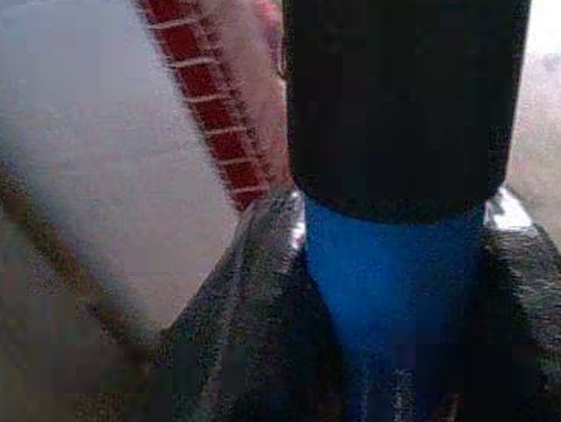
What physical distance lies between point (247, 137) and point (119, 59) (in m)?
0.169

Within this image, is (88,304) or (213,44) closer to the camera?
(213,44)

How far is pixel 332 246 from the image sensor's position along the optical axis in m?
0.064

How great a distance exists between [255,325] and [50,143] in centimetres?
82.0

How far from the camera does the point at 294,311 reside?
0.065 m

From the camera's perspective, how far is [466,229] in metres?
0.062

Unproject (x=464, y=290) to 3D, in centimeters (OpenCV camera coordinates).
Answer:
(2.0, 0.9, 6.8)

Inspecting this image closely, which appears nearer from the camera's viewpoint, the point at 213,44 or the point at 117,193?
the point at 213,44

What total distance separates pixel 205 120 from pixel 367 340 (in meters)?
0.678

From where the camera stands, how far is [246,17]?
0.754m

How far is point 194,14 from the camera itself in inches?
24.97

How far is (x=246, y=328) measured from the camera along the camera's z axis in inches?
2.44

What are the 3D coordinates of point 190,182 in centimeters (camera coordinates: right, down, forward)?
(-11.6, -3.7, 80.7)

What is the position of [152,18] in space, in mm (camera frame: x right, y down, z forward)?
(-135, -203, 650)

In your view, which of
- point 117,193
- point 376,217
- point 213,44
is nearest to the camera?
point 376,217

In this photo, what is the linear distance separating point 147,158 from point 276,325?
75.8 cm

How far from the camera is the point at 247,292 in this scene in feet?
0.215

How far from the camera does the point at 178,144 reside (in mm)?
768

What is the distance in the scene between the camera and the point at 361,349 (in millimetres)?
70

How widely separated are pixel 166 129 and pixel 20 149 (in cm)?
22.2

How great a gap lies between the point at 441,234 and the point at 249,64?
0.711m

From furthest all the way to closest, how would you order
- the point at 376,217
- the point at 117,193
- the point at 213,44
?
the point at 117,193 > the point at 213,44 > the point at 376,217
